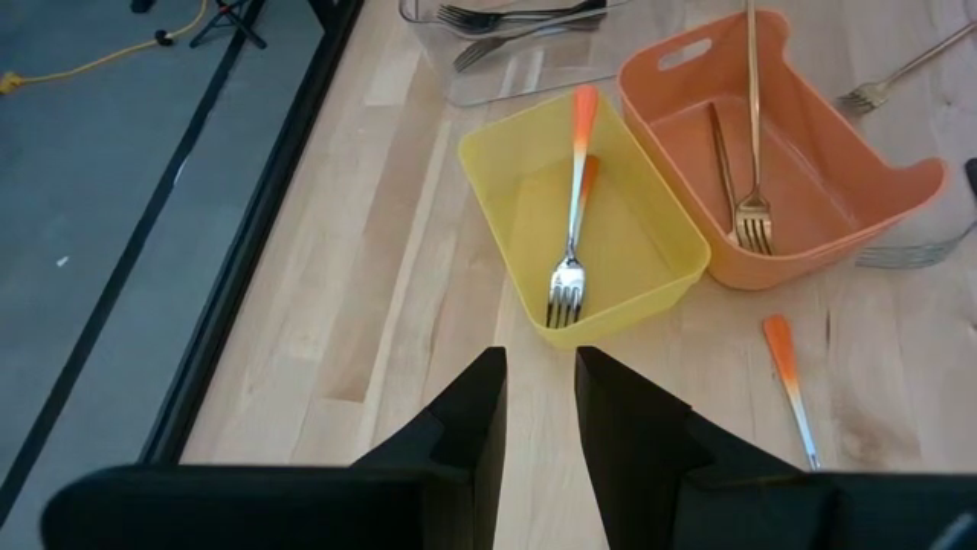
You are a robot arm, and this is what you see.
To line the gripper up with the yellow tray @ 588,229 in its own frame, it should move 0.069 m to the right and 0.047 m down.
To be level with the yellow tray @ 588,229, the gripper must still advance 0.310 m.
